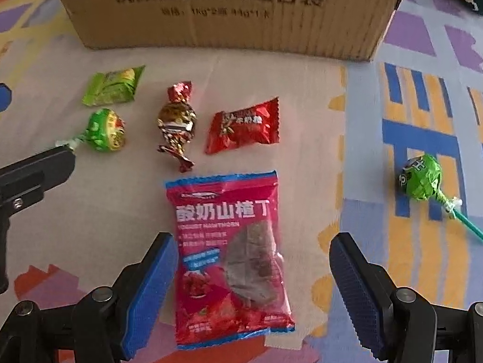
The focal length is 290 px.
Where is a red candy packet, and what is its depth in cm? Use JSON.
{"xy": [244, 126], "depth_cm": 15.0}
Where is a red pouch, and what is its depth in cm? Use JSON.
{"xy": [230, 254], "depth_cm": 12.3}
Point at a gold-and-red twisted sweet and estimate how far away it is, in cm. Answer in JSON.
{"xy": [176, 123], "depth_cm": 15.1}
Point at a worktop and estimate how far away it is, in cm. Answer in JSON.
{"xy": [461, 60], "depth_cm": 20.1}
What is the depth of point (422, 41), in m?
0.209
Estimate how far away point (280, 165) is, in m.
0.158
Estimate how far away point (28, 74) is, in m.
0.199
